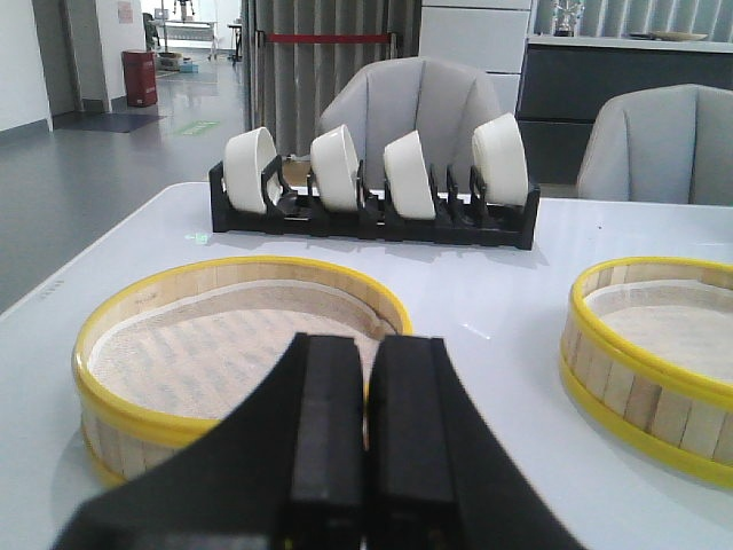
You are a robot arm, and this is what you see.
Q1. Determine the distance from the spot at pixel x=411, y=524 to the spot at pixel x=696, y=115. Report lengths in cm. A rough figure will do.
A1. Around 120 centimetres, point to point.

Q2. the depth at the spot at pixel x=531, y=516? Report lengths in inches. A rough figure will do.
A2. Around 3 inches.

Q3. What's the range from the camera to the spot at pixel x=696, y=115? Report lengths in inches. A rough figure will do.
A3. About 42 inches from the camera.

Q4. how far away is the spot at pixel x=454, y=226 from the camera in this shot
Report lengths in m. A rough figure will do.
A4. The depth is 0.70 metres.

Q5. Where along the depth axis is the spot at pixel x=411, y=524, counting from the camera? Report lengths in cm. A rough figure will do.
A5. That's 7 centimetres.

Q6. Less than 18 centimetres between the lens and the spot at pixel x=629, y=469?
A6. no

